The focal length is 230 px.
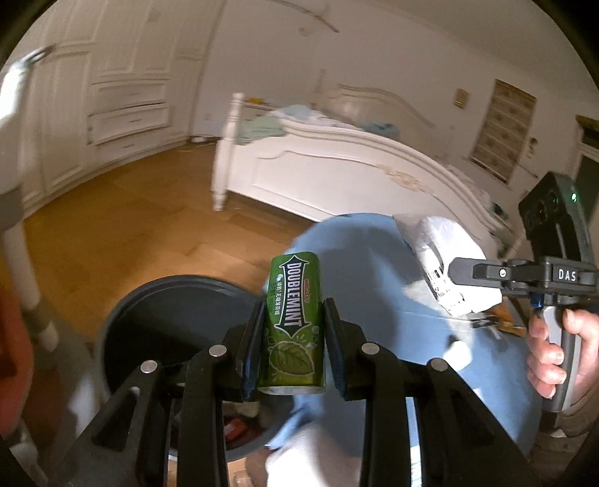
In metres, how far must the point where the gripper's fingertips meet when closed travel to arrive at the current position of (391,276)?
0.23

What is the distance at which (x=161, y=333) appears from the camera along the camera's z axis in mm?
344

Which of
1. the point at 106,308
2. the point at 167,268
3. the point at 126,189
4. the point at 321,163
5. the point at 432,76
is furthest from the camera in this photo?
the point at 432,76

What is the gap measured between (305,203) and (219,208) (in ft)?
1.73

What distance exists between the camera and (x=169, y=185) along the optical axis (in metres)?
1.42

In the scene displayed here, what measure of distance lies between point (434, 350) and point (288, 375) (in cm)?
22.7

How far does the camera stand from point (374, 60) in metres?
2.12

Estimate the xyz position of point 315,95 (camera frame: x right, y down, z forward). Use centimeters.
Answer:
(29.9, -207.8, 258.9)

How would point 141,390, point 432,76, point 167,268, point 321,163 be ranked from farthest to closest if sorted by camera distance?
point 432,76, point 321,163, point 167,268, point 141,390

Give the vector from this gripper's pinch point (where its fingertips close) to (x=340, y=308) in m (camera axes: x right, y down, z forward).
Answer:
(0.049, 0.025, 0.099)

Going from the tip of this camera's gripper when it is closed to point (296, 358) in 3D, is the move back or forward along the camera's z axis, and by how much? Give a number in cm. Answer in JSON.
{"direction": "back", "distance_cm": 3.9}

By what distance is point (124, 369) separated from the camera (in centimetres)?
23.1

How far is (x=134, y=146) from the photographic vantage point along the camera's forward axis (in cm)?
154.5

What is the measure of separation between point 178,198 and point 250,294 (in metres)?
1.25

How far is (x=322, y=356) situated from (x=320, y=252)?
0.684ft

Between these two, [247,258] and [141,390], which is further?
[247,258]

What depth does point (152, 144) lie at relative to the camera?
1751 mm

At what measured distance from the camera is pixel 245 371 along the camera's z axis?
0.236ft

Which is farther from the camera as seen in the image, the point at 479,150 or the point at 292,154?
the point at 479,150

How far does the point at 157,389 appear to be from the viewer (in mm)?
54

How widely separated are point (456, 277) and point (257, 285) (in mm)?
897

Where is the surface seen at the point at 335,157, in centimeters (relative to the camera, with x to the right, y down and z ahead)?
(20.6, -45.1, 104.5)

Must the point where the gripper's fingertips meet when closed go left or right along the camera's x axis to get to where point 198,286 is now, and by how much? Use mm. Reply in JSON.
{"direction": "left", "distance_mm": 145}

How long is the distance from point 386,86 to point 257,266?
289.3 centimetres

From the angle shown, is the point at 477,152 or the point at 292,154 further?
the point at 477,152

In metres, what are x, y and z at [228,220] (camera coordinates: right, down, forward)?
(-0.373, -0.175, 1.295)

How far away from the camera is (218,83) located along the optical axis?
2054 millimetres
